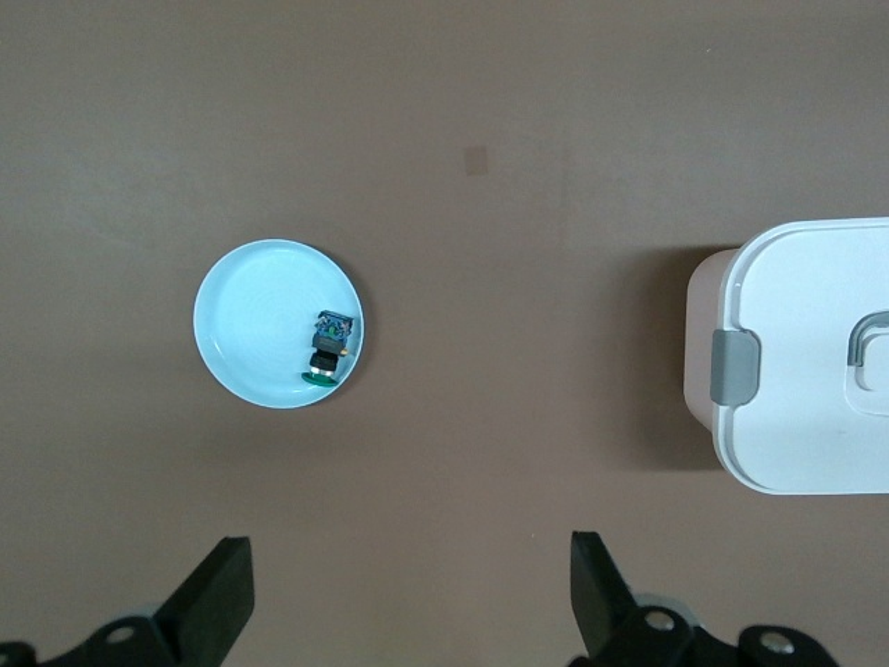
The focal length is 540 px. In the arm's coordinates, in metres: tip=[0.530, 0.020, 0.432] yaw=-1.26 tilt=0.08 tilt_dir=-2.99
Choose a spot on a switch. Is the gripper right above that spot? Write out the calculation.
Switch: at (331, 348)
Going straight down, the gripper lands at: (444, 328)
Gap right in the image ≈ -0.120 m
Gap up in the image ≈ -0.014 m
Image right, in the arm's axes = (cos(yaw), sin(yaw)) = (cos(-1.26), sin(-1.26)) = (0.306, -0.952)
Image up, in the arm's axes = (-sin(yaw), cos(yaw)) = (0.952, 0.306)
Move = gap right × image right + gap up × image up = -0.120 × (0.306, -0.952) + (-0.014) × (0.952, 0.306) = (-0.050, 0.110) m
Goal = tip + move = (0.530, 0.020) + (-0.050, 0.110) = (0.480, 0.130) m
Length of the move = √((-0.050)² + 0.110²) = 0.121 m
Lined up (within 0.02 m)? 0.121 ≥ 0.02, so no
